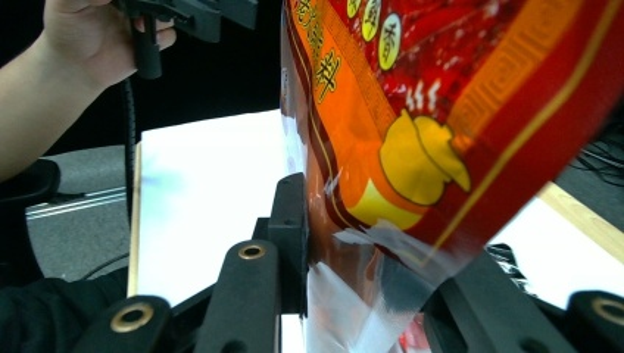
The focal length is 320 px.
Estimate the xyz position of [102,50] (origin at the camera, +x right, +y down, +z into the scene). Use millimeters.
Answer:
(-211, -127, 321)

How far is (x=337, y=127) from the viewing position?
0.217ft

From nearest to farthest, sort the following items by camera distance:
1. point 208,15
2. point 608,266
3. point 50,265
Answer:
point 208,15
point 608,266
point 50,265

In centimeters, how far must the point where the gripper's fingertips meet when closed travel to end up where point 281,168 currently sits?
36.2

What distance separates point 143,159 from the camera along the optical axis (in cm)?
48.1

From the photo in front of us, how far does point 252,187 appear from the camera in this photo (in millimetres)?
440

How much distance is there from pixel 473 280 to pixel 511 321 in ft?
0.04

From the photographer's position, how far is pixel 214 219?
1.302 ft

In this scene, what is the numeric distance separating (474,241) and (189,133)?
542 millimetres

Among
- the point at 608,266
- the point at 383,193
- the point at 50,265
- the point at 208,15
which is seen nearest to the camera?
the point at 383,193

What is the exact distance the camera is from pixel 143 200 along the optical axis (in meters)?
0.42

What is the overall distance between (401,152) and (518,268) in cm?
38.2

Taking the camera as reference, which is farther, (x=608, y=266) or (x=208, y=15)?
(x=608, y=266)

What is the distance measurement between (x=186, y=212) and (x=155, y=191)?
6.4 centimetres

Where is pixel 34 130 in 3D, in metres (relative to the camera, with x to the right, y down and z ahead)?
(-0.305, -0.051, 0.349)

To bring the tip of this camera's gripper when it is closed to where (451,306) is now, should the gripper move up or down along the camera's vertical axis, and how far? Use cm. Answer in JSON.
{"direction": "down", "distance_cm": 1.9}

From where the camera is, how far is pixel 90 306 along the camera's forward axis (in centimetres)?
39.8

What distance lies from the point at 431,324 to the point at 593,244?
1.436 feet

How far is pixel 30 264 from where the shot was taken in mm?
494

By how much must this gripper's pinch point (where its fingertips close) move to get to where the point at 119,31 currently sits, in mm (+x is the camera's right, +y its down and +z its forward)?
(-202, -153, 207)

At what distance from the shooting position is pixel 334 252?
72mm

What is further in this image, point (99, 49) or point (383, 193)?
point (99, 49)

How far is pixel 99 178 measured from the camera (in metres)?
1.40

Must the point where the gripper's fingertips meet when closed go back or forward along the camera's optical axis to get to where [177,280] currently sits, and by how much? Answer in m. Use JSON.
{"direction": "forward", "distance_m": 0.222}

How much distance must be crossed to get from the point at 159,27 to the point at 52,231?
1278mm

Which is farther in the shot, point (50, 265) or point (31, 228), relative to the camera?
point (31, 228)

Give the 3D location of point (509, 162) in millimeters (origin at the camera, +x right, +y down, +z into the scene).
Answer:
(22, -2, 35)
